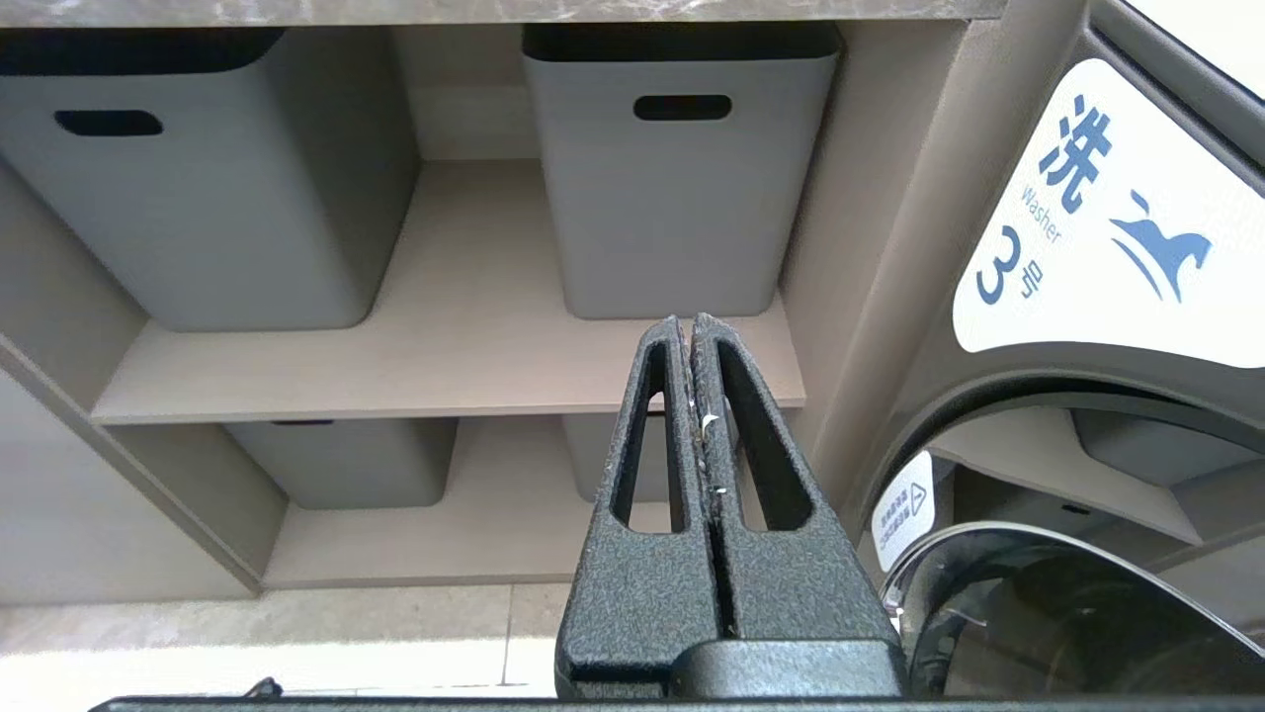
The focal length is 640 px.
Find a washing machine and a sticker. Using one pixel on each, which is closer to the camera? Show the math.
Washing machine: pixel (1073, 423), depth ≈ 27.5 cm
Sticker: pixel (1118, 260), depth ≈ 23.4 cm
Compare the depths: 23.4 < 27.5
Closer to the camera: sticker
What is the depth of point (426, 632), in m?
0.91
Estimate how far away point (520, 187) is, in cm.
88.1
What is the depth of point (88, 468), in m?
0.66
